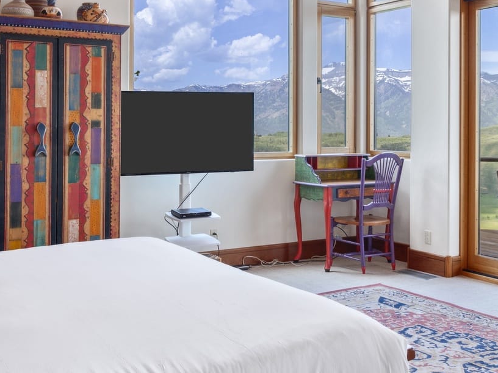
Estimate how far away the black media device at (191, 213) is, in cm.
443.4
